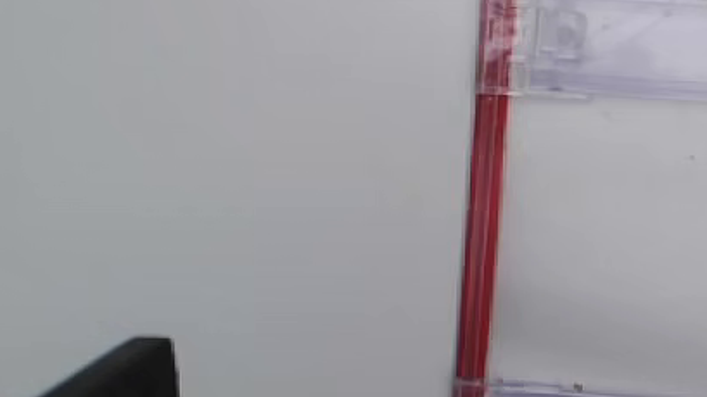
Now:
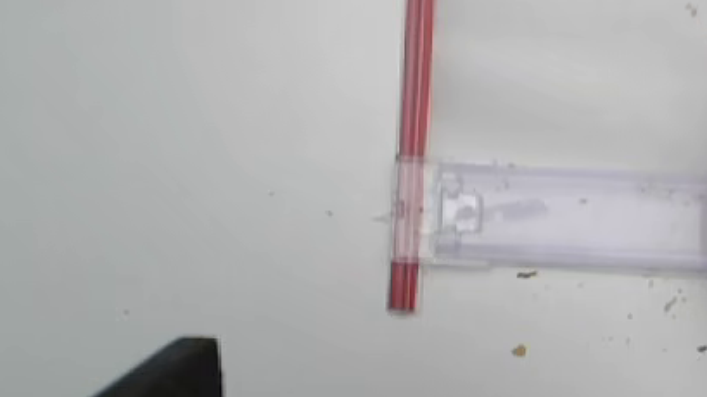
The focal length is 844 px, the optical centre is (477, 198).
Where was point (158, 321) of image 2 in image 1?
out of view
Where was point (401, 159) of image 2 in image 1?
[459, 379]
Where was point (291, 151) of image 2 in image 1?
[343, 364]
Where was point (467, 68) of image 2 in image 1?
[534, 287]
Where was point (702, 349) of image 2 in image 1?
out of view
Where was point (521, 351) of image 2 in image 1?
out of view
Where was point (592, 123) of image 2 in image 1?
[669, 350]
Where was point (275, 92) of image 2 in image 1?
[324, 304]
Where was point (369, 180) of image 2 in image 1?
[426, 395]
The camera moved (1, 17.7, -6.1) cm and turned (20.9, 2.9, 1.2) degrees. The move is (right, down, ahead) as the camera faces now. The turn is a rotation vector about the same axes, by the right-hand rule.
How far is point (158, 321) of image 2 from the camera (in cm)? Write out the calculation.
Match in image 1: out of view, so can't triangulate
Depth by eye: about 30.7 cm
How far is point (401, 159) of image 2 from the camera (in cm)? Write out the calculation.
Match in image 1: (459, 379)
Lens distortion: small
Without the rotation = (459, 379) rotated by (-20.9, -2.9, -1.2) degrees = (417, 748)
Parallax in y = 748 - 159 = 589 px
Pixels from centre = 748 - 198 = 550 px
Depth = (focal length * move down - pixels from centre * move ahead) / parallax = (844 * 17.7 - 550 * (-6.1)) / 589 = (14938.8 - (-3355)) / 589 = 18293.8 / 589 = 31.1 cm
